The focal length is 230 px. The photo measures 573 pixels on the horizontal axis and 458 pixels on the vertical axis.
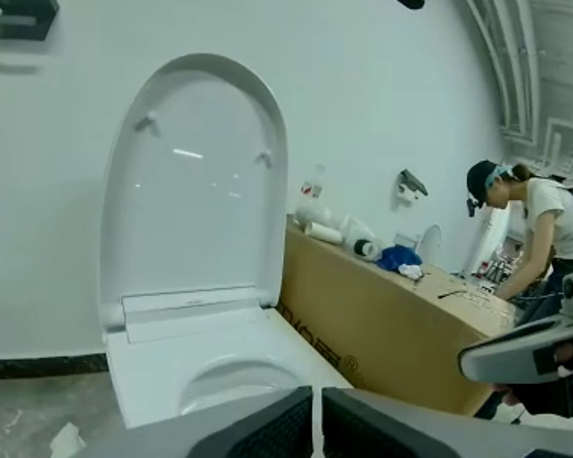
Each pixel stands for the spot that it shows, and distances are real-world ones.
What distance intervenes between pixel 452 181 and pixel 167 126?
2127mm

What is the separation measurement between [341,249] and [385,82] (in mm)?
922

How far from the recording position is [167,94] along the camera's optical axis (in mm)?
393

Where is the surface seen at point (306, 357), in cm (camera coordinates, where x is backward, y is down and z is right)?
(-40.7, 25.3, 3.6)

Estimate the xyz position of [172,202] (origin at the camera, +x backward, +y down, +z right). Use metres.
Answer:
(-0.431, -0.055, -0.218)

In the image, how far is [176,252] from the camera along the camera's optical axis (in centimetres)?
44.5

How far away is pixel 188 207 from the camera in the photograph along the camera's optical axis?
0.454 meters

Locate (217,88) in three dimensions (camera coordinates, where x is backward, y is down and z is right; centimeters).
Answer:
(-45.5, -29.3, -14.6)

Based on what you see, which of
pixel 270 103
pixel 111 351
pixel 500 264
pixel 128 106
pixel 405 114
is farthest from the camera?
pixel 500 264

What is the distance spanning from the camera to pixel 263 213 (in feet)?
1.845

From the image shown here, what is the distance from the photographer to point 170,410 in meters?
0.237

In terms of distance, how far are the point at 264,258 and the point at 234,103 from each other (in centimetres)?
35.9

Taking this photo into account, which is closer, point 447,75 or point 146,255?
point 146,255

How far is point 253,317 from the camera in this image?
0.492 meters

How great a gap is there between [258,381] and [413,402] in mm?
323

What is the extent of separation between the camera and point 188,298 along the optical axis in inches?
17.55

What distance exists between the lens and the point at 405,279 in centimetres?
45.0

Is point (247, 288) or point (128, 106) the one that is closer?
point (128, 106)

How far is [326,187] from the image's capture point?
0.978 metres

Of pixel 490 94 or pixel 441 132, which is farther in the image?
pixel 490 94

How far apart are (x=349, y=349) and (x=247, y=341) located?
20.6cm

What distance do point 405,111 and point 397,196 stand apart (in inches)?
19.13

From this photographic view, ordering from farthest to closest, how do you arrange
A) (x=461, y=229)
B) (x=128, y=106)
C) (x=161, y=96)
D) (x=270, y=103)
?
(x=461, y=229) > (x=270, y=103) > (x=161, y=96) > (x=128, y=106)
